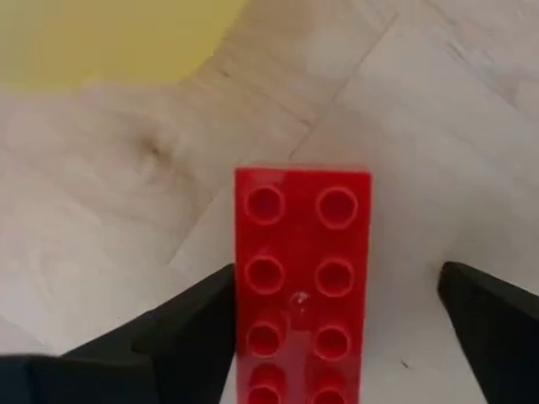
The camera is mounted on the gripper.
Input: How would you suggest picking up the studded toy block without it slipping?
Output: Grip it evenly by its two long, flat sides.
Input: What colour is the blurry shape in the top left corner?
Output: The blurry shape is yellow.
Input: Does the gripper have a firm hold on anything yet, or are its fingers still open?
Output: No firm hold; fingers still open
Input: The gripper must shift which way to line up with the red two-by-four block located at (x=302, y=292), left or right? Return JSON.
Output: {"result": "left"}
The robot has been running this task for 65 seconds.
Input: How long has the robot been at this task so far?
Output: It has been running the task for 65 seconds.
